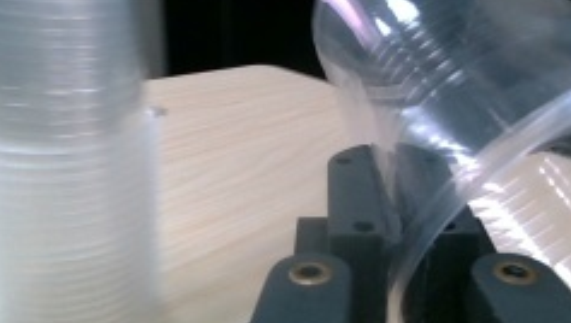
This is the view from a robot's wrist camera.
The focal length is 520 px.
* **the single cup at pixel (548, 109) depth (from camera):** 6.9 centimetres
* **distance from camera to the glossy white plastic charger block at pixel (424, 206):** no glossy white plastic charger block in this image
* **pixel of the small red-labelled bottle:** not in view
